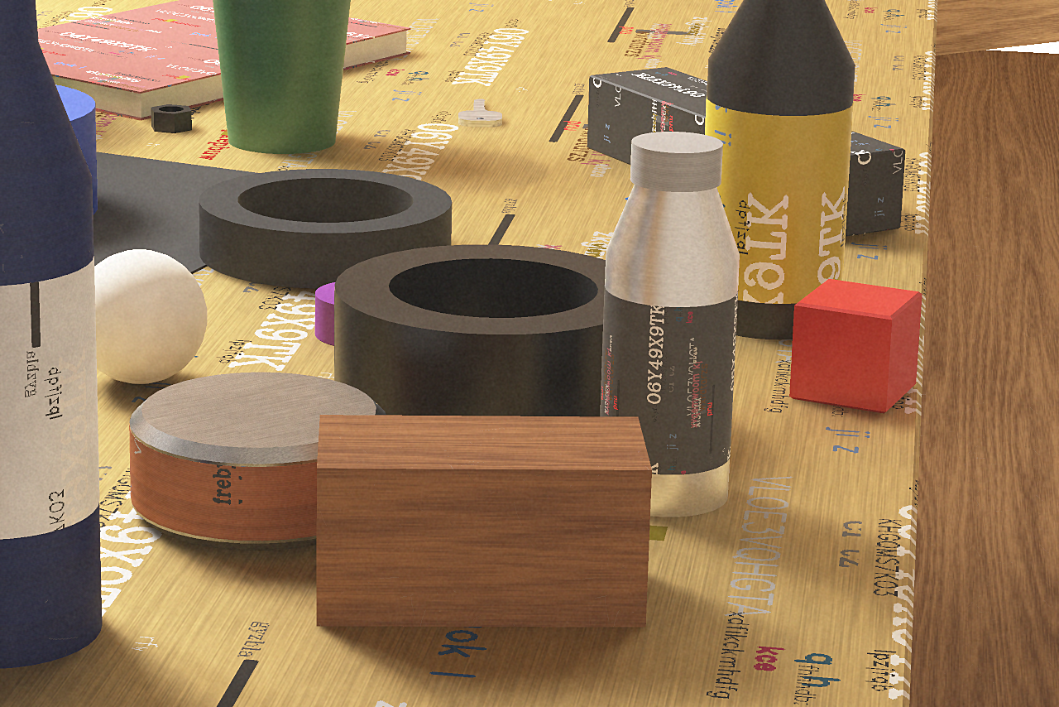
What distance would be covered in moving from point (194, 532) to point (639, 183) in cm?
18.3

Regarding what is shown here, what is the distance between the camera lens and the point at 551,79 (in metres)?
1.61

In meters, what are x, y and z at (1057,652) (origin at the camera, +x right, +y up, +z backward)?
(0.516, -0.292, -2.820)

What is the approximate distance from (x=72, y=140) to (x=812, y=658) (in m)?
0.26

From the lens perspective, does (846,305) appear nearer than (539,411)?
No

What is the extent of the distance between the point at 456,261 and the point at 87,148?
27.7 centimetres

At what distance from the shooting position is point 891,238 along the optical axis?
1.31m

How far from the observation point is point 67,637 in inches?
33.15

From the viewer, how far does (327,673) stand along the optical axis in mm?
836

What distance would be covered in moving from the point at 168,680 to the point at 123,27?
868mm

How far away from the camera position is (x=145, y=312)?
105.5 centimetres

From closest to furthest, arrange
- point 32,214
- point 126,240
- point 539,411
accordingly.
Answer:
point 32,214
point 539,411
point 126,240

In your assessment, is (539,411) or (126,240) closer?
(539,411)

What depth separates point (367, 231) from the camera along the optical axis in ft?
3.94

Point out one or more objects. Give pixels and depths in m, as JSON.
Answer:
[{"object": "bottle", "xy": [674, 319], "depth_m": 0.943}, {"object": "key", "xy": [480, 116], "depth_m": 1.503}]

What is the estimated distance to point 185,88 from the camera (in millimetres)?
1516

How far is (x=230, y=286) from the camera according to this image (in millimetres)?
1209

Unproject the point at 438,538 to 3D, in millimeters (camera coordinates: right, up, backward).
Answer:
(-27, -55, -862)
